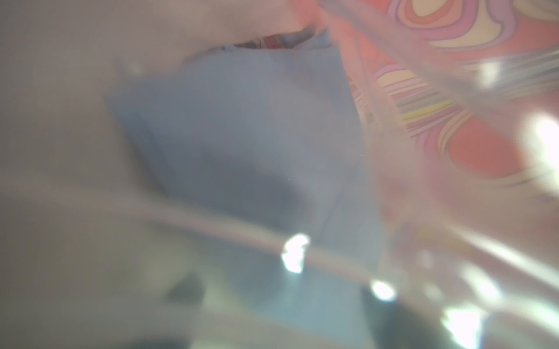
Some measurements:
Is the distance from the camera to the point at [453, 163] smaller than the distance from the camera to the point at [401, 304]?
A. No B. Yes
A
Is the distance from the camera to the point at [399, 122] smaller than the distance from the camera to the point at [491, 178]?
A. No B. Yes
A
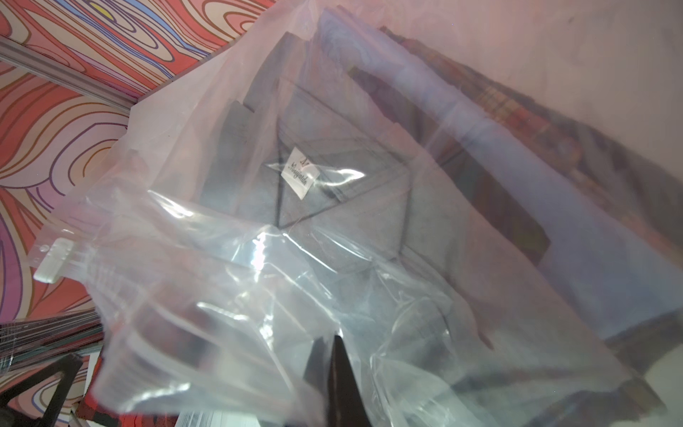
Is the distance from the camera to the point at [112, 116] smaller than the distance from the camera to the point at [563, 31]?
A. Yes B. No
B
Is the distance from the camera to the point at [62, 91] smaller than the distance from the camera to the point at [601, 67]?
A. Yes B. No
B
